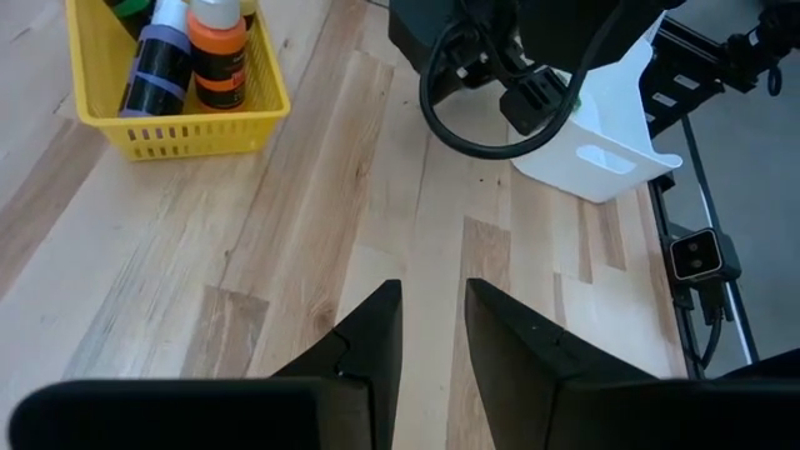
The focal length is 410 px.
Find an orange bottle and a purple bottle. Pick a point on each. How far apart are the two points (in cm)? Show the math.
Orange bottle: at (218, 30), depth ≈ 24.0 cm
Purple bottle: at (159, 79), depth ≈ 25.4 cm
Offset across the image ≈ 5.0 cm
Depth offset = 25.4 − 24.0 = 1.4 cm
Distance = √(offset across the image² + depth offset²) = √(5.0² + 1.4²) = 5.2 cm
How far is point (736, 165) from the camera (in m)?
2.386
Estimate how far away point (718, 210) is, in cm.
210.3
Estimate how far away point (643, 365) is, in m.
0.346
